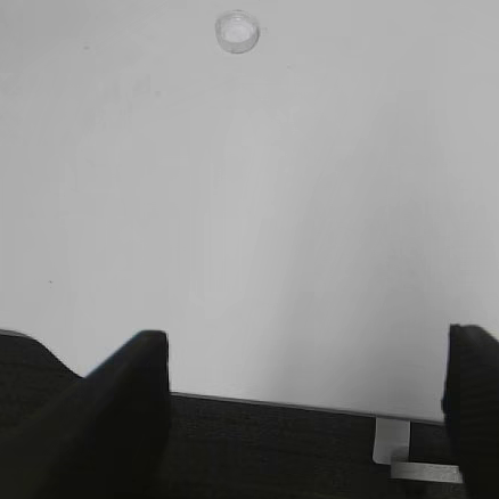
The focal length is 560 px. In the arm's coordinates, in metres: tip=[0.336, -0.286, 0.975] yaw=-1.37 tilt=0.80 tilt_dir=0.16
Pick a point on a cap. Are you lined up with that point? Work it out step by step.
Cap: at (237, 30)
Spot straight below the gripper: (281, 457)
Offset right in the picture ≈ -0.039 m
Offset up in the picture ≈ 0.279 m
Picture right, in the arm's axes = (cos(yaw), sin(yaw)) = (cos(-1.37), sin(-1.37)) = (0.199, -0.980)
Picture up, in the arm's axes = (-sin(yaw), cos(yaw)) = (0.980, 0.199)
Move = offset right × picture right + offset up × picture up = -0.039 × (0.199, -0.980) + 0.279 × (0.980, 0.199) = (0.266, 0.094) m
New position = tip + move = (0.336, -0.286) + (0.266, 0.094) = (0.602, -0.192) m
Length of the move = √(0.266² + 0.094²) = 0.282 m
Lined up (within 0.02 m)? 0.282 ≥ 0.02, so no
